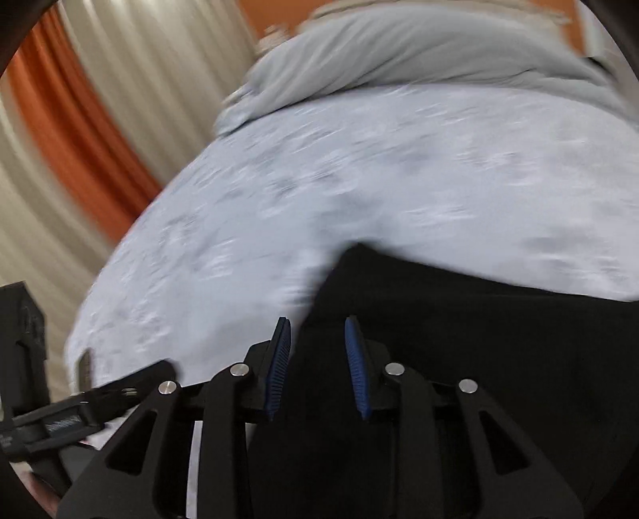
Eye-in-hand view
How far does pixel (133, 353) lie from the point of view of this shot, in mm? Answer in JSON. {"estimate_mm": 263}
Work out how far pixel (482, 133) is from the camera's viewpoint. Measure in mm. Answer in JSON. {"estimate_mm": 304}
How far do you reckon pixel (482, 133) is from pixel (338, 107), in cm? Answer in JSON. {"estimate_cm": 38.9}
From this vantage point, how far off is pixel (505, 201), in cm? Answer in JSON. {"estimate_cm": 21.3}
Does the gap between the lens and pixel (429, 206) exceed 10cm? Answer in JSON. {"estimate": true}
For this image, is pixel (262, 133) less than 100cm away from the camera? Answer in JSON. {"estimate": true}
